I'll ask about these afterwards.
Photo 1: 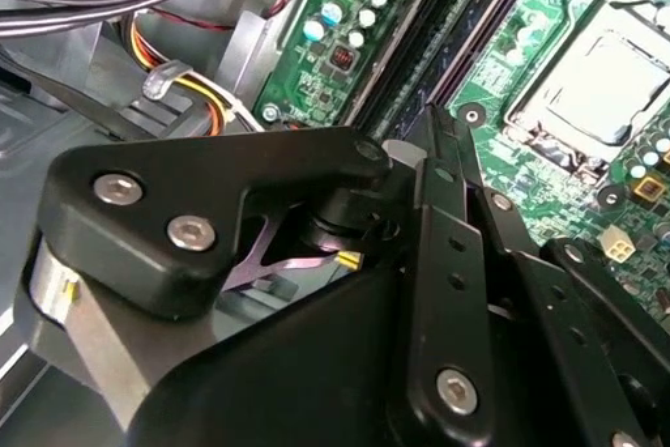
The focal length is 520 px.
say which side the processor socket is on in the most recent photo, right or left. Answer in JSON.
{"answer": "right"}

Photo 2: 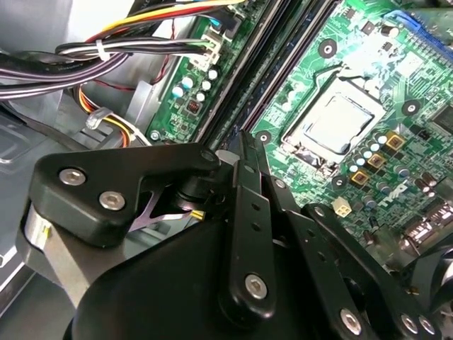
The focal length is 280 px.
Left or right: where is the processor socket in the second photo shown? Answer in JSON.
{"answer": "right"}

